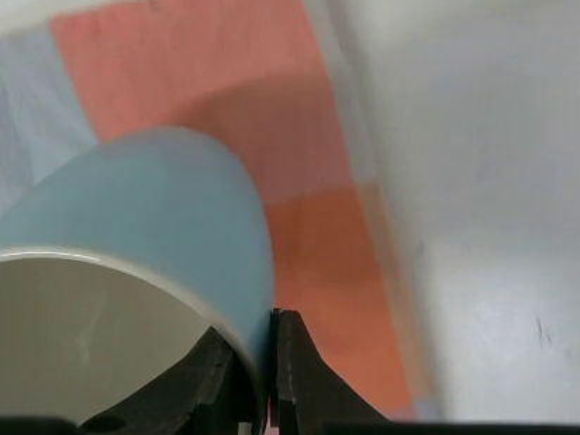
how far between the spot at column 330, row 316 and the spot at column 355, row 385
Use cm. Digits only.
3.7
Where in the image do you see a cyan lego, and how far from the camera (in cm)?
Cyan lego not visible
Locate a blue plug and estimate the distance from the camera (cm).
Not in the image
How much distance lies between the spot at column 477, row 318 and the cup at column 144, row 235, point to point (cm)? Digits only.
19.0
